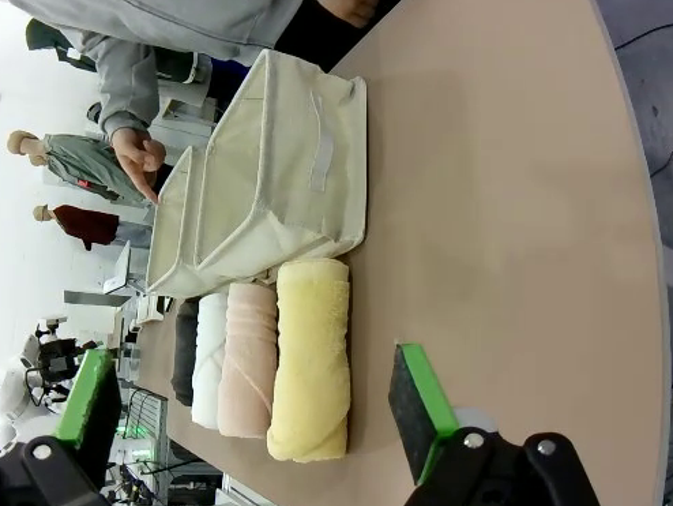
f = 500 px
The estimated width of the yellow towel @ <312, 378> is 7.1 cm.
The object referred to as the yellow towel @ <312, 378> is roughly 21.0 cm long.
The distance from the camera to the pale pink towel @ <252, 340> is 65.4 cm.
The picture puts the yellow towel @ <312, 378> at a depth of 47.9 cm.
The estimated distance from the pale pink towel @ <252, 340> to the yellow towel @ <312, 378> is 18.6 cm.
